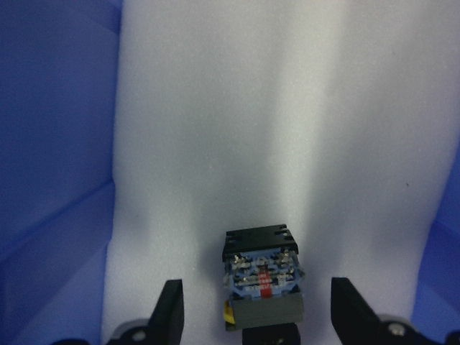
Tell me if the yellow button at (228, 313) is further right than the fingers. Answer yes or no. no
